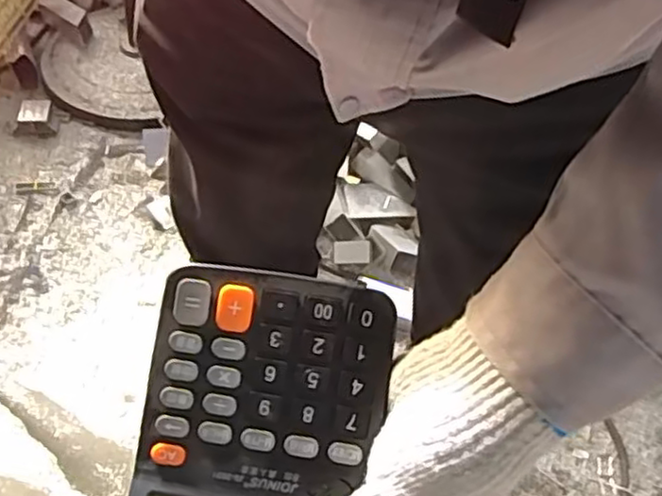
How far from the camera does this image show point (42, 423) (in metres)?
1.005

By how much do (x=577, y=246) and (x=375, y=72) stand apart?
15.1cm

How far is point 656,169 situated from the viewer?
0.913 feet

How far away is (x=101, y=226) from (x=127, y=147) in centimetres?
20.4

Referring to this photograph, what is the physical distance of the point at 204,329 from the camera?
336 mm

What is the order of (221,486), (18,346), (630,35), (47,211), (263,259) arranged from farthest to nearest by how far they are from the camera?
1. (47,211)
2. (18,346)
3. (263,259)
4. (630,35)
5. (221,486)

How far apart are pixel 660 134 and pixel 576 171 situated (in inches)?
1.52

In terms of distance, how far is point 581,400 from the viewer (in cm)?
28.2

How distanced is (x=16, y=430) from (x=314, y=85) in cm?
76.4

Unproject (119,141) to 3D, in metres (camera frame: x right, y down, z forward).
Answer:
(-0.439, -0.211, 1.418)

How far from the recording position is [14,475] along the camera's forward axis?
3.108 ft

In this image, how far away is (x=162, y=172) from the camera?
1.381 m

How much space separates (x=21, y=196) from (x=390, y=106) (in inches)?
40.46

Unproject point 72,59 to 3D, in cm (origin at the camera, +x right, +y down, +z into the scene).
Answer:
(-56.9, -40.1, 152.0)

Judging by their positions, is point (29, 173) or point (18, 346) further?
point (29, 173)

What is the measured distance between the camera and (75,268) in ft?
4.002

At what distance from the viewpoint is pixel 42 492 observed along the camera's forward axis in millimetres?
935

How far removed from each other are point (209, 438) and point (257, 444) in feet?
0.079

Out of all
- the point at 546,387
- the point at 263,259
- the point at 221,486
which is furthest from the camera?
the point at 263,259

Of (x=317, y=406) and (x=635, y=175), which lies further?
(x=317, y=406)

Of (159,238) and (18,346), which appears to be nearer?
(18,346)

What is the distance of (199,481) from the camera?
321mm

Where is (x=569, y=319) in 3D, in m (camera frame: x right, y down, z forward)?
(0.096, 0.031, 0.288)
